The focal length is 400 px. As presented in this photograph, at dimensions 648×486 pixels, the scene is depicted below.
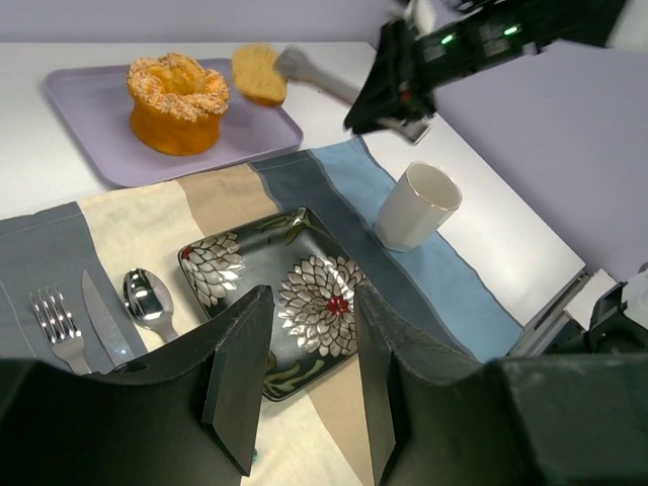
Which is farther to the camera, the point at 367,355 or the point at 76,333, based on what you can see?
the point at 76,333

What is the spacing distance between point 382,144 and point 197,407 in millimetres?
693

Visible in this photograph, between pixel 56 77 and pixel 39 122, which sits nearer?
pixel 39 122

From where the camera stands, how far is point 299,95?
70.8 cm

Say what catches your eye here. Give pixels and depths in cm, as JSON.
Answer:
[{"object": "cutlery", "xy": [150, 301], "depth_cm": 37.8}]

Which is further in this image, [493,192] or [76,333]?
[493,192]

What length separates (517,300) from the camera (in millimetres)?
604

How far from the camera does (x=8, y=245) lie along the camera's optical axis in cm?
36.1

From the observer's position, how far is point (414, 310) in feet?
1.682

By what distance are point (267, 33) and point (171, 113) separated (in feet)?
1.362

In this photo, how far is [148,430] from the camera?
0.054 m

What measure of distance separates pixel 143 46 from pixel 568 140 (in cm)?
75.5

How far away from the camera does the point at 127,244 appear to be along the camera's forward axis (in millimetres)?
416

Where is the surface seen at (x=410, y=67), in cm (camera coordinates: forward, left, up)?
(40.8, -8.7, 18.8)

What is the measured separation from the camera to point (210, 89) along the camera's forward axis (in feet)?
1.641

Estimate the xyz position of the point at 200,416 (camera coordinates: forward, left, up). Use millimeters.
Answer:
(67, 22, -29)

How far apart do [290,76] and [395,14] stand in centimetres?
15.0

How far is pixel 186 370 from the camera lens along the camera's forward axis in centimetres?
6.9
